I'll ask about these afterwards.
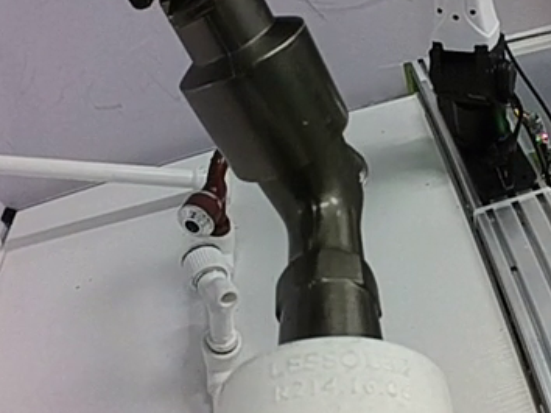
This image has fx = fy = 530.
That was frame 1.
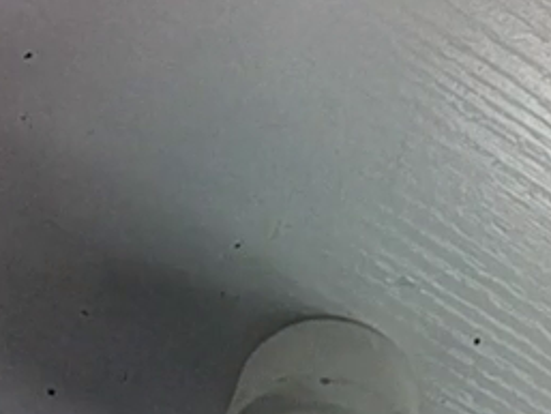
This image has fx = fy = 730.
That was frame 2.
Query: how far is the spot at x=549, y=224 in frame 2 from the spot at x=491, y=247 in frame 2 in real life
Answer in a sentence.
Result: The estimated distance from the spot at x=549, y=224 in frame 2 to the spot at x=491, y=247 in frame 2 is 0.5 in.
